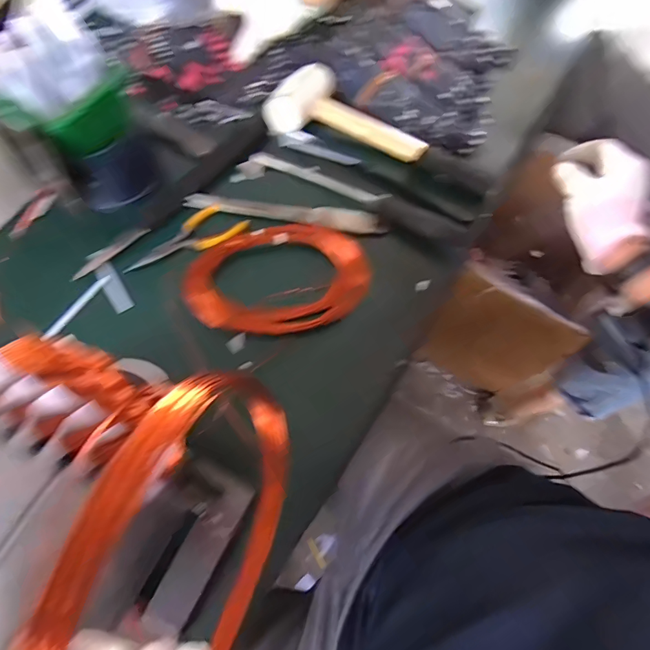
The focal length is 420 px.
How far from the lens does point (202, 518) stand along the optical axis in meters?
0.32

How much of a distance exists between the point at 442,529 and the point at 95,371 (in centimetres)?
39.5

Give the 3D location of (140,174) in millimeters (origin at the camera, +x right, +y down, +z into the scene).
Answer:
(-206, -169, 467)

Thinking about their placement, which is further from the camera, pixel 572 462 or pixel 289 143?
pixel 572 462

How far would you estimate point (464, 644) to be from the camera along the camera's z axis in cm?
28.5

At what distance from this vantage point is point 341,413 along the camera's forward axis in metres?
0.41

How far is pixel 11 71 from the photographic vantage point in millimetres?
353

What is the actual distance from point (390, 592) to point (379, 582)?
13 mm

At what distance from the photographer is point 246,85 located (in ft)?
1.69

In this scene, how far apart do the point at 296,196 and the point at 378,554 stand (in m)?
0.39

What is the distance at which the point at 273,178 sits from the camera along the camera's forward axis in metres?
0.47

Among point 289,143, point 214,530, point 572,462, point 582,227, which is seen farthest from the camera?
point 572,462

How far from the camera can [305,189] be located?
46.3 centimetres

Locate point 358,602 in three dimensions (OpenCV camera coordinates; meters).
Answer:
(0.033, 0.272, 0.409)

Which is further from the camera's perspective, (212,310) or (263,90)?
(263,90)

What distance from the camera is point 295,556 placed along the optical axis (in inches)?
41.17

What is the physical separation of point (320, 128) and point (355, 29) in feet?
0.49

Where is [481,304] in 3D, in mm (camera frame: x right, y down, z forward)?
(313, -41, 838)

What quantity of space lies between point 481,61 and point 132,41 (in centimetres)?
43.3

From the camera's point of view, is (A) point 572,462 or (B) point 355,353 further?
(A) point 572,462

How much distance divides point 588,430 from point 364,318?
39.23 inches

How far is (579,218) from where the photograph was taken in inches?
17.27

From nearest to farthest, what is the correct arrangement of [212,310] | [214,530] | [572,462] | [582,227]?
[214,530] → [212,310] → [582,227] → [572,462]
